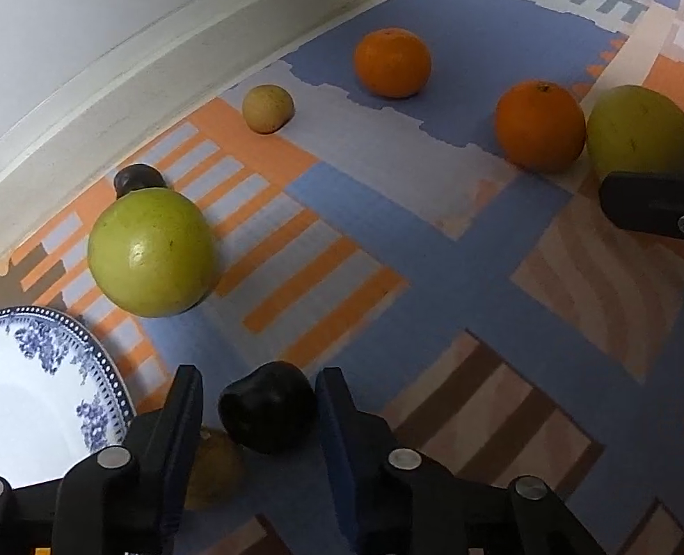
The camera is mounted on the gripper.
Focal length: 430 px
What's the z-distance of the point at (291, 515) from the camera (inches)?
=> 4.4 in
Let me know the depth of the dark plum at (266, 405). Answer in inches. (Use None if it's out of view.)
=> 4.4 in
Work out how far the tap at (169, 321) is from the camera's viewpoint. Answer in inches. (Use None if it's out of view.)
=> None
